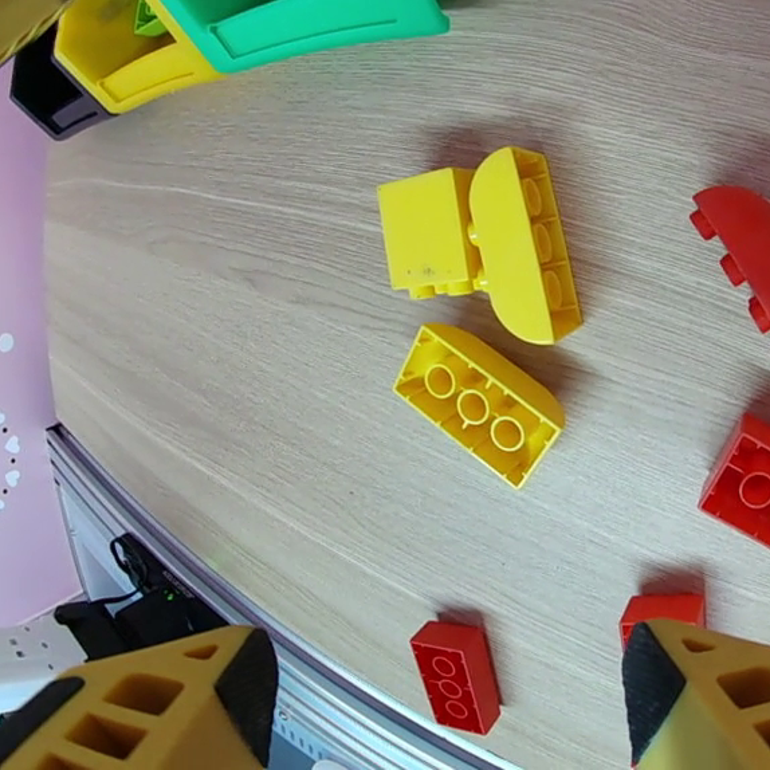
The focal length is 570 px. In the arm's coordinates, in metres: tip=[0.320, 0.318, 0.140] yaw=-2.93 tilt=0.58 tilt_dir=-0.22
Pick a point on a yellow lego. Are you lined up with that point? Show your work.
Yellow lego: pixel (488, 405)
Spot straight below the gripper: (631, 434)
Gap right in the picture ≈ -0.049 m
Gap up in the picture ≈ 0.010 m
Picture right, in the arm's axes = (cos(yaw), sin(yaw)) = (cos(-2.93), sin(-2.93)) = (-0.978, -0.210)
Picture up, in the arm's axes = (-sin(yaw), cos(yaw)) = (0.210, -0.978)
Move = gap right * picture right + gap up * picture up = -0.049 * (-0.978, -0.210) + 0.010 * (0.210, -0.978) = (0.050, 0.001) m
Goal = tip + move = (0.320, 0.318) + (0.050, 0.001) = (0.370, 0.319) m
Distance to move = sqrt(0.050^2 + 0.001^2) = 0.050 m
Lined up (within 0.02 m)? 0.050 >= 0.02, so no
